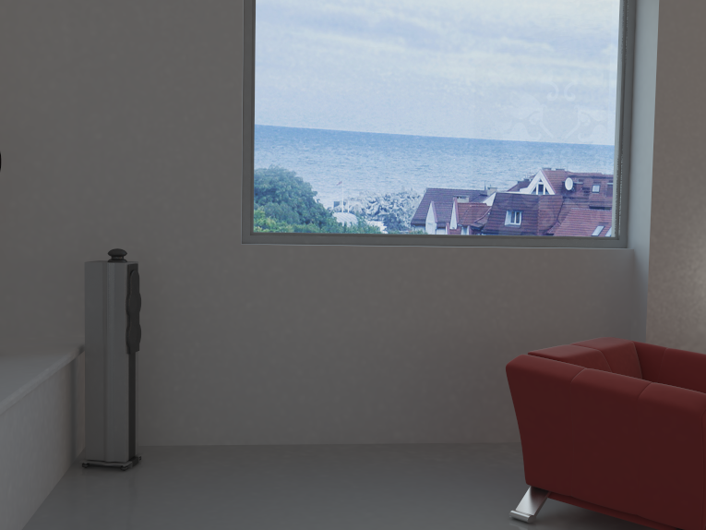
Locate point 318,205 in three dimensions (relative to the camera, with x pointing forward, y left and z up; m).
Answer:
(4.97, 0.21, 0.36)

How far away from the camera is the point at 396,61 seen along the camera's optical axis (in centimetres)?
496

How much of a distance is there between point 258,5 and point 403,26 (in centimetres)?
88

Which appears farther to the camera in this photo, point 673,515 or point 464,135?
point 464,135

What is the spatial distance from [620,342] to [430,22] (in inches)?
86.1

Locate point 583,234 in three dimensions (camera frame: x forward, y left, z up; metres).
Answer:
(5.16, -1.45, 0.19)

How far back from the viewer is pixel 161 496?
13.0 ft

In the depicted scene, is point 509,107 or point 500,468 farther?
point 509,107

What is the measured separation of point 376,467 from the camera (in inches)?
177

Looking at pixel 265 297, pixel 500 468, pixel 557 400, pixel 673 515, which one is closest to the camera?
pixel 673 515

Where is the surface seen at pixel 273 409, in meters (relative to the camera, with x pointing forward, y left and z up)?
(4.89, 0.48, -0.86)

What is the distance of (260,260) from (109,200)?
3.08ft

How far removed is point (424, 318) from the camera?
195 inches

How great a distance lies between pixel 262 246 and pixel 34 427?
1.68m

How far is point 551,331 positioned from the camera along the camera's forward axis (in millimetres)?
5043

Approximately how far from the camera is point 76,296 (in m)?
4.73

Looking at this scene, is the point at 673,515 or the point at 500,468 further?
the point at 500,468

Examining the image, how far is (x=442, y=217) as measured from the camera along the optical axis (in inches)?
199

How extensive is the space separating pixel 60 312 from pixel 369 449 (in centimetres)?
198

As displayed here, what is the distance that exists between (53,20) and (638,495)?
3.91 m

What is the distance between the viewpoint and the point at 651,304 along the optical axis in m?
4.89

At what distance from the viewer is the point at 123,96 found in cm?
468

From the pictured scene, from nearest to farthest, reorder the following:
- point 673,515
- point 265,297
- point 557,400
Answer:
point 673,515 → point 557,400 → point 265,297
